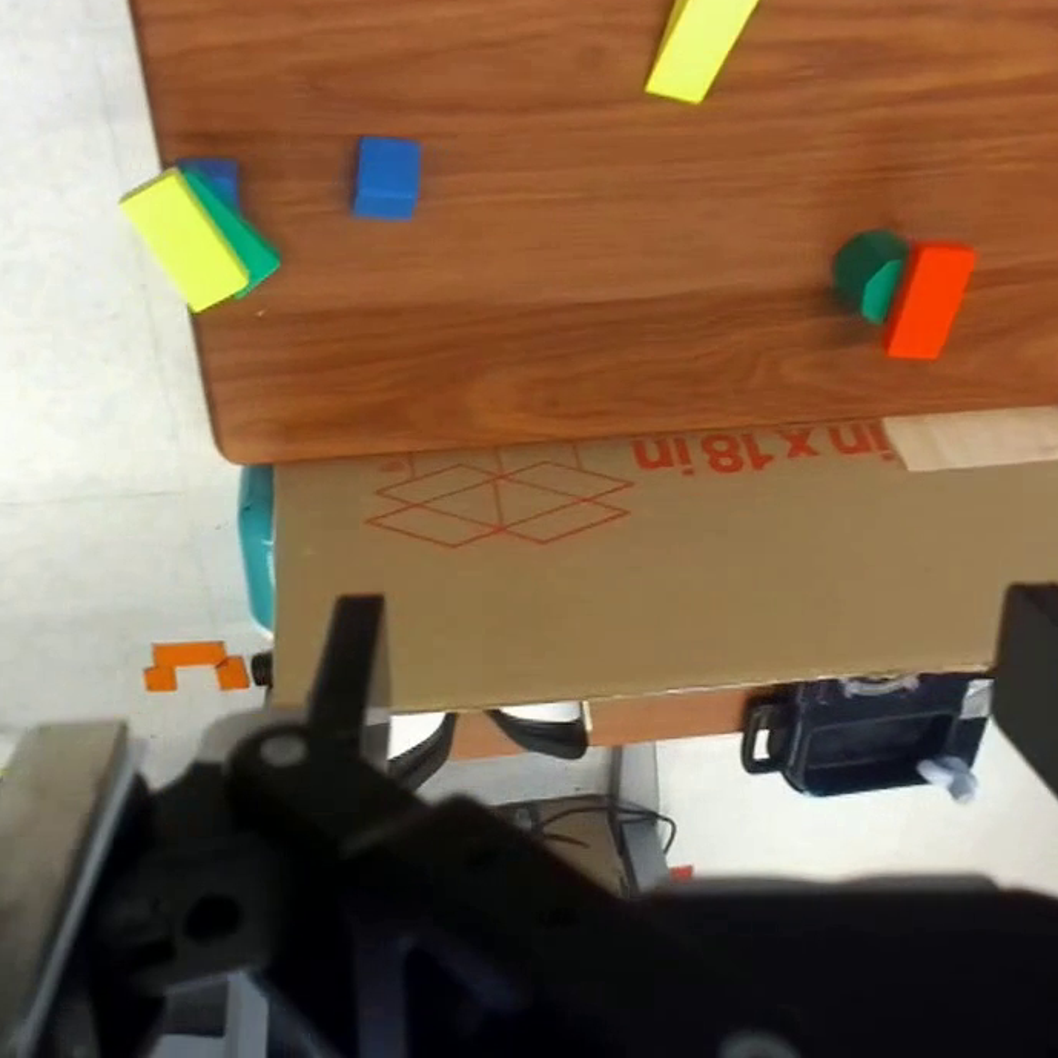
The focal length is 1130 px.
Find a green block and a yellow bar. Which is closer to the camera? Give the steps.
Green block: pixel (871, 257), depth ≈ 58.0 cm
Yellow bar: pixel (189, 246), depth ≈ 50.5 cm
Depths: 50.5 < 58.0
Answer: yellow bar
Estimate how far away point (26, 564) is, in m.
1.55
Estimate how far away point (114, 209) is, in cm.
129.2
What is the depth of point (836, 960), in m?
0.09
